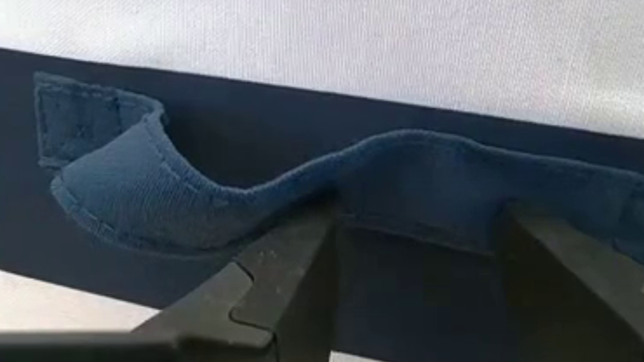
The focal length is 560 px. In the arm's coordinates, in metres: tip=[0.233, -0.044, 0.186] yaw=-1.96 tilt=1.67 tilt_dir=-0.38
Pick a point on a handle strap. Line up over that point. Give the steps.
Handle strap: at (420, 174)
Spot straight below the gripper: (422, 215)
Error right in the picture ≈ -0.002 m
Error up in the picture ≈ -0.004 m
Picture right, in the arm's axes = (cos(yaw), sin(yaw)) = (cos(-1.96), sin(-1.96)) = (-0.379, -0.925)
Picture up, in the arm's axes = (-sin(yaw), cos(yaw)) = (0.925, -0.379)
Move = error right · picture right + error up · picture up = -0.002 · (-0.379, -0.925) + (-0.004) · (0.925, -0.379) = (-0.003, 0.003) m
Goal = tip + move = (0.233, -0.044) + (-0.003, 0.003) = (0.230, -0.041) m
Length of the move = √((-0.003)² + 0.003²) = 0.004 m
Lined up before the move (within 0.02 m)? 0.004 < 0.02, so yes
